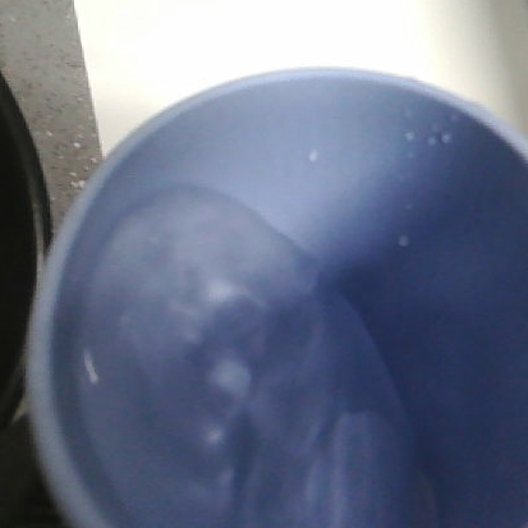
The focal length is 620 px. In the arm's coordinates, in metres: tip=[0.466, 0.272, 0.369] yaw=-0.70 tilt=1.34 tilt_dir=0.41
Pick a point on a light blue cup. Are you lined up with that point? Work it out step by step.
Light blue cup: at (411, 356)
Where the gripper would land if lowered straight down: (312, 382)
Gap right in the picture ≈ 0.004 m
Gap up in the picture ≈ 0.002 m
Picture right, in the arm's axes = (cos(yaw), sin(yaw)) = (cos(-0.70), sin(-0.70)) = (0.765, -0.644)
Picture up, in the arm's axes = (-sin(yaw), cos(yaw)) = (0.644, 0.765)
Move = gap right × picture right + gap up × picture up = 0.004 × (0.765, -0.644) + 0.002 × (0.644, 0.765) = (0.004, -0.001) m
Goal = tip + move = (0.466, 0.272) + (0.004, -0.001) = (0.470, 0.271) m
Length of the move = √(0.004² + (-0.001)²) = 0.004 m
Lined up (within 0.02 m)? 0.004 < 0.02, so yes
